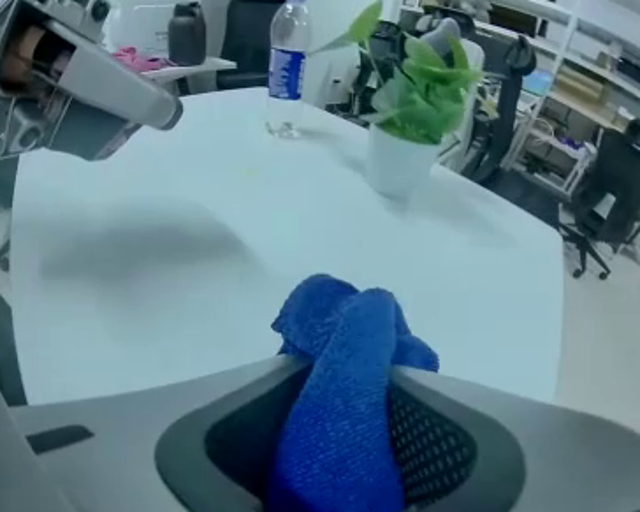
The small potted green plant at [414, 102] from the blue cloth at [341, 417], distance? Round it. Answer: 29 cm
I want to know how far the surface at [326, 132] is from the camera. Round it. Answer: 48 cm
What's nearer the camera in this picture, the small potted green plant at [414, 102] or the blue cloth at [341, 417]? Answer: the blue cloth
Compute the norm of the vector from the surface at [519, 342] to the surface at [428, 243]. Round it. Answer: 14 cm
